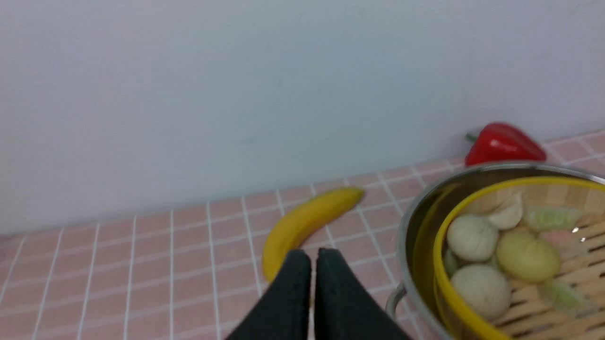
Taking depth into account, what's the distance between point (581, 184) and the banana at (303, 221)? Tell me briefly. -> Around 11.7 inches, point to point.
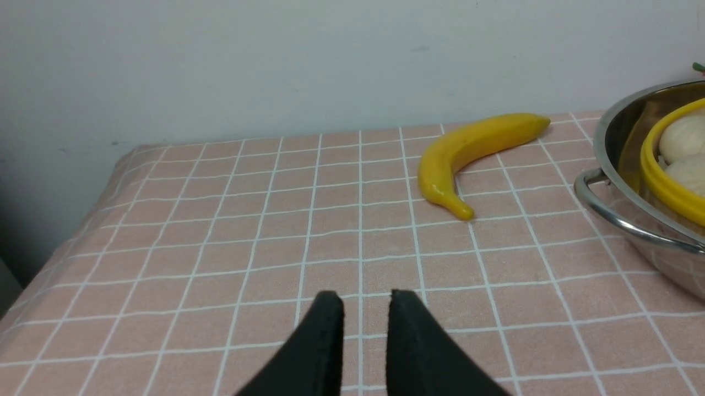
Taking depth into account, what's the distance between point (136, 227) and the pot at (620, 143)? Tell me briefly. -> Around 16.5 inches, point to point.
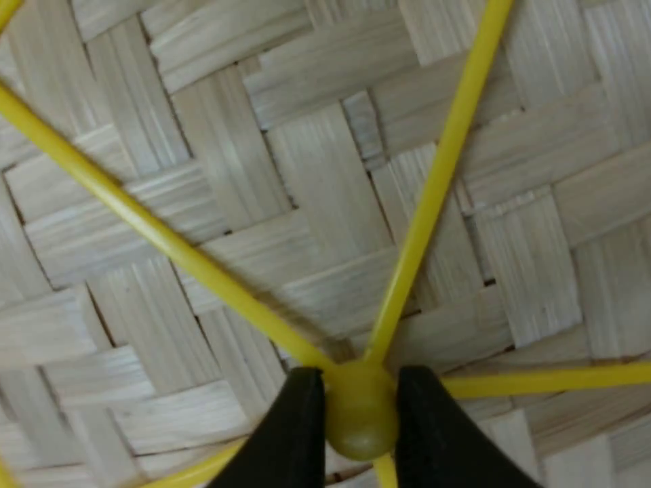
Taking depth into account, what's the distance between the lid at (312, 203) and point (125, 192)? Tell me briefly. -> Around 1.5 inches, point to point.
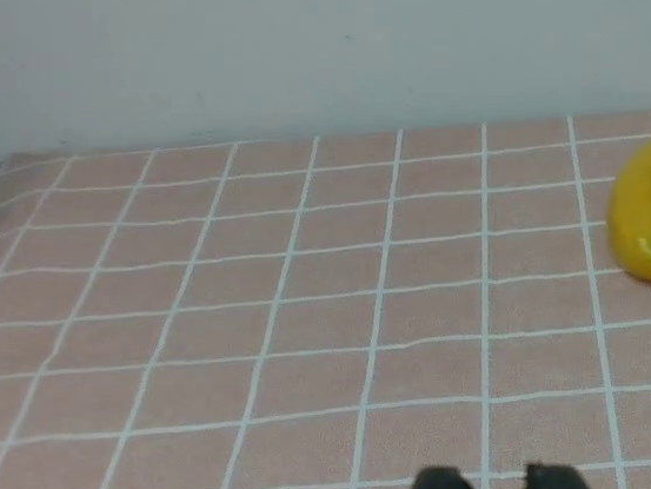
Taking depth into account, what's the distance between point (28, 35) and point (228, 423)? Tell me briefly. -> Around 10.8 inches, point to point.
